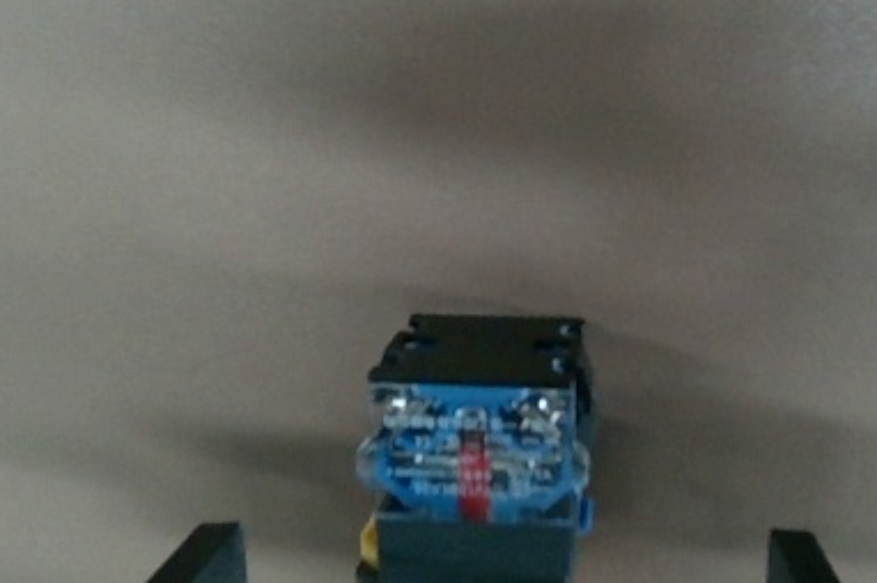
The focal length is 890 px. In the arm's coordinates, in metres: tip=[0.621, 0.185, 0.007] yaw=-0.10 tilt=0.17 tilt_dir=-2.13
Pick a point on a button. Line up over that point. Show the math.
Button: at (476, 556)
Going straight down, the gripper lands at: (514, 549)
Error right in the image ~ -0.004 m
Error up in the image ~ 0.012 m
Image right, in the arm's axes = (cos(yaw), sin(yaw)) = (cos(-0.10), sin(-0.10)) = (0.995, -0.100)
Image up, in the arm's axes = (-sin(yaw), cos(yaw)) = (0.100, 0.995)
Move = error right * image right + error up * image up = -0.004 * (0.995, -0.100) + 0.012 * (0.100, 0.995) = (-0.003, 0.012) m
Target = tip + move = (0.621, 0.185) + (-0.003, 0.012) = (0.618, 0.197) m
Distance to move = sqrt((-0.003)**2 + 0.012**2) = 0.012 m
Already lined up (within 0.02 m)? 0.012 < 0.02, so yes
